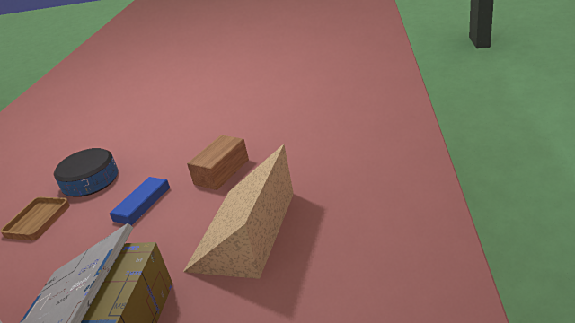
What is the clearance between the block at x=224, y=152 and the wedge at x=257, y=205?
0.7 inches
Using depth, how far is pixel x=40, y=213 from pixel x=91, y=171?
3.5 inches
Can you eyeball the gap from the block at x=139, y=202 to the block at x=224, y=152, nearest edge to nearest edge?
1.3 inches
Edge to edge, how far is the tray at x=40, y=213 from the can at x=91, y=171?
0.5 inches
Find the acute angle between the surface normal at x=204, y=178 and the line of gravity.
90 degrees
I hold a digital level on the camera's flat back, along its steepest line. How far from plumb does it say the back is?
33 degrees
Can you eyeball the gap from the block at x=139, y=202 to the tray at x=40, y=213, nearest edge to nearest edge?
3.5 inches
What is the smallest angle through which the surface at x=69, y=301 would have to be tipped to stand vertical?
60 degrees
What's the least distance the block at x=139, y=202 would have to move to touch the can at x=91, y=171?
2.6 inches
